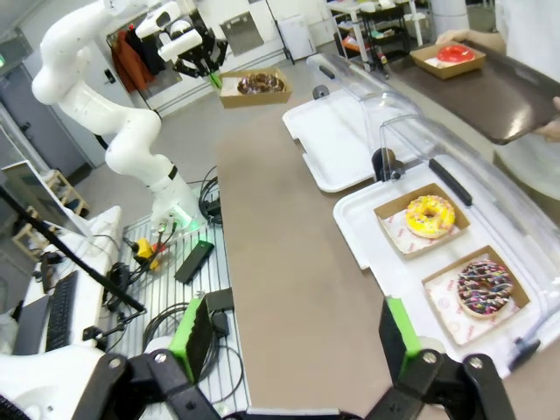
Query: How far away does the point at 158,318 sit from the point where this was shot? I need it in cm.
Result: Looks like 79.2 cm.
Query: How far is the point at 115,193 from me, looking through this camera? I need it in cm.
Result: Its depth is about 313.8 cm.
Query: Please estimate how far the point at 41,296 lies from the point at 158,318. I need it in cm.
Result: Somewhere around 67.4 cm.
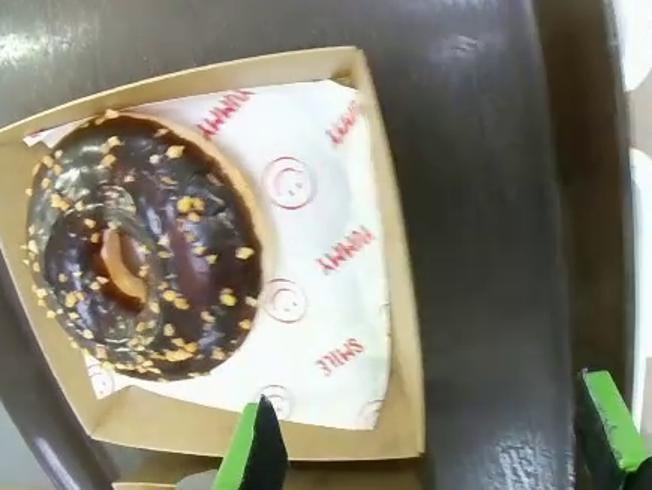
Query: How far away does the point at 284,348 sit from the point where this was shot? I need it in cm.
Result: Looks like 16.9 cm.
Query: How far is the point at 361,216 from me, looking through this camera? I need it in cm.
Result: Its depth is about 14.6 cm.
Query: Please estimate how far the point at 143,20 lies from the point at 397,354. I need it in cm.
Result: Somewhere around 13.4 cm.
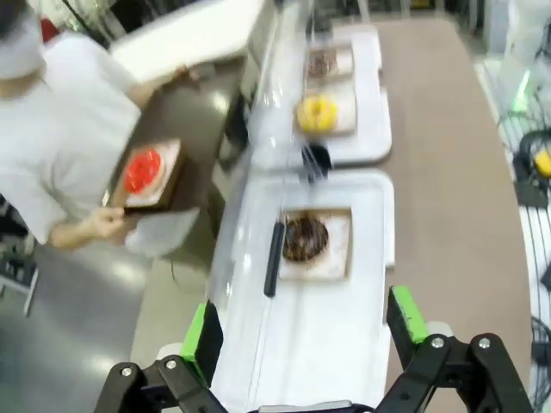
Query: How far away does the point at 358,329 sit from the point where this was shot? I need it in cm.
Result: Looks like 47.2 cm.
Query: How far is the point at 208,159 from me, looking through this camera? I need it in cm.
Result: Its depth is about 52.6 cm.
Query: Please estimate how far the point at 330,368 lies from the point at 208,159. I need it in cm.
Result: Somewhere around 40.6 cm.
